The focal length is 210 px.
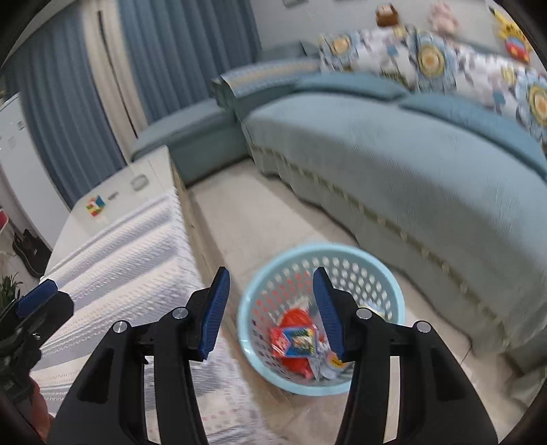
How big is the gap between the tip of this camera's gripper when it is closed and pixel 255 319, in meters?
0.257

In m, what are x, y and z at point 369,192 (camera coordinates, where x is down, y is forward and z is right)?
(-0.090, 0.570, 0.283)

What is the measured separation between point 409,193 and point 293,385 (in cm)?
47.6

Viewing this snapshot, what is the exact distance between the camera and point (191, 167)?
1288mm

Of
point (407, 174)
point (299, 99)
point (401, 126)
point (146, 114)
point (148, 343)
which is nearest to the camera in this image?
point (148, 343)

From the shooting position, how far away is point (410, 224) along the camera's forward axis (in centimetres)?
47.9

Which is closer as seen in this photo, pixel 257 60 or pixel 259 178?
pixel 259 178

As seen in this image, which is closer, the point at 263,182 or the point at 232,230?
the point at 232,230

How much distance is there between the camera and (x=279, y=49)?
149.8 cm

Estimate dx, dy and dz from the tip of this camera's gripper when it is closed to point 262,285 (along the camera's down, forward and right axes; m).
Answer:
(0.075, 0.237, -0.021)

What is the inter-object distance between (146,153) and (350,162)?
112.6cm

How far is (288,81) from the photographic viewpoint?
41.44 inches

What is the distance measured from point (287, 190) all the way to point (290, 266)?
758 mm

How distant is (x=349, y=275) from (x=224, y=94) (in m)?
1.329

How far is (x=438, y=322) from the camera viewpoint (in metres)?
0.455

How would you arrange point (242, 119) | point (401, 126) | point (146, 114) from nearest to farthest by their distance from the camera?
point (401, 126), point (242, 119), point (146, 114)

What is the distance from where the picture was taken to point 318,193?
0.842m

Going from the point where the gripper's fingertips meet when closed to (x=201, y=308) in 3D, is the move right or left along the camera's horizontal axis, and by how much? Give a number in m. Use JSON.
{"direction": "left", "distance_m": 0.033}

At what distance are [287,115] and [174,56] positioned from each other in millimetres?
1780

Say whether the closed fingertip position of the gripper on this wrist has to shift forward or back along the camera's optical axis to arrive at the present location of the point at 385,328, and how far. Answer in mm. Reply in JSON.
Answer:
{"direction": "back", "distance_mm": 63}

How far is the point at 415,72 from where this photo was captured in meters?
0.622

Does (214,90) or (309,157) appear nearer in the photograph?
(309,157)

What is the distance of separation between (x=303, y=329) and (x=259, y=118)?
92.7cm

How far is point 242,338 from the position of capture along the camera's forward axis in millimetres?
286

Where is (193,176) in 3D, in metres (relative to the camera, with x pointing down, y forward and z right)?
(-0.311, 1.337, -0.537)

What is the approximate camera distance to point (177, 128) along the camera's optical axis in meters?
1.131

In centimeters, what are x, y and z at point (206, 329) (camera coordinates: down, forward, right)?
(4.3, 7.4, -2.7)
